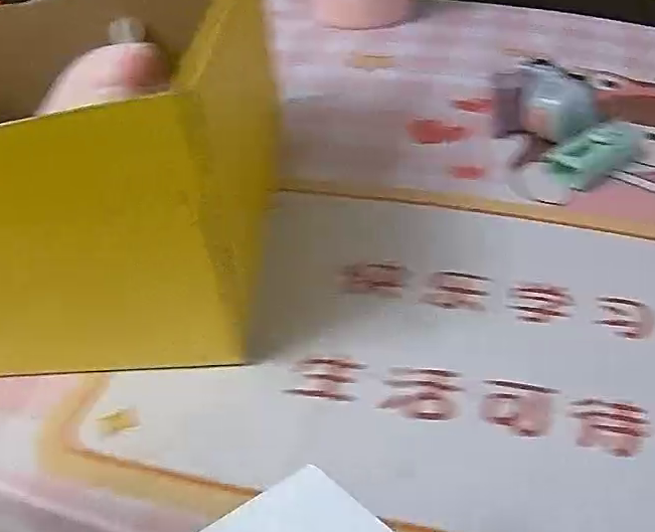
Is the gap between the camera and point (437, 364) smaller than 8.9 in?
No
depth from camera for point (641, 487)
Around 9 in.
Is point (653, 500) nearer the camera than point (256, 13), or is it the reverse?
Looks like point (653, 500).
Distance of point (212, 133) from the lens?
Depth: 10 in.
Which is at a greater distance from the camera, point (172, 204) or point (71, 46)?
Point (71, 46) is further away.
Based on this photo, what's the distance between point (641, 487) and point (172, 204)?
~7 in
